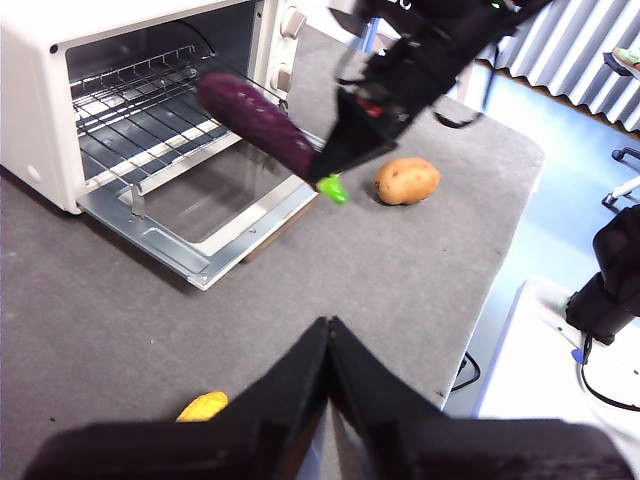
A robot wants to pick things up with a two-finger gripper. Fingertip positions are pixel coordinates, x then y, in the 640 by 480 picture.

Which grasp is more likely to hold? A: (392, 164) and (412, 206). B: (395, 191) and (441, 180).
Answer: A

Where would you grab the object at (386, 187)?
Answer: [[371, 171], [421, 202]]

